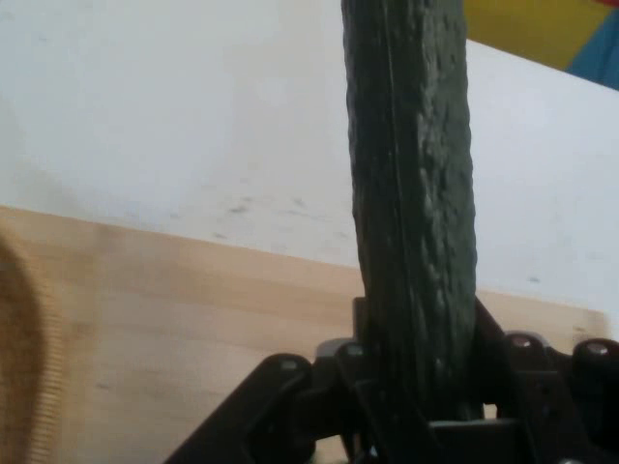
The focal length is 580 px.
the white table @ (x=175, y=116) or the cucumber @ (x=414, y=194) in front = the cucumber
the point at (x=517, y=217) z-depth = 47 cm
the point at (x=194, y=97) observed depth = 47 cm
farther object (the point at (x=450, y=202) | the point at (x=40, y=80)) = the point at (x=40, y=80)
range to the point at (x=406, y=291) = 14 cm
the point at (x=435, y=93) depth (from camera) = 14 cm
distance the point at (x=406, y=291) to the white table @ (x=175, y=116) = 36 cm
